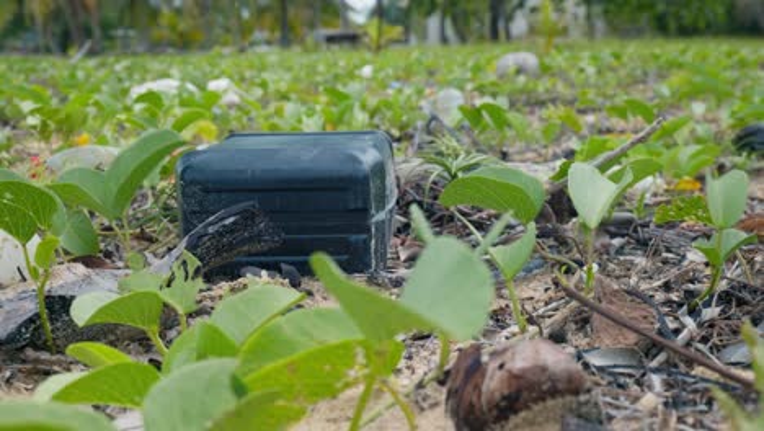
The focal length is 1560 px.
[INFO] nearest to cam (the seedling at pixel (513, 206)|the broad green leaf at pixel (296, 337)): the broad green leaf
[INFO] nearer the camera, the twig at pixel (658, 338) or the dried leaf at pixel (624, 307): the twig
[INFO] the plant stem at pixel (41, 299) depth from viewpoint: 101.6 cm
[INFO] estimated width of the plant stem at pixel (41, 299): 0.5 cm
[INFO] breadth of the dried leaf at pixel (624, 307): 4.0 cm
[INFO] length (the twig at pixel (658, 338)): 11.8 cm
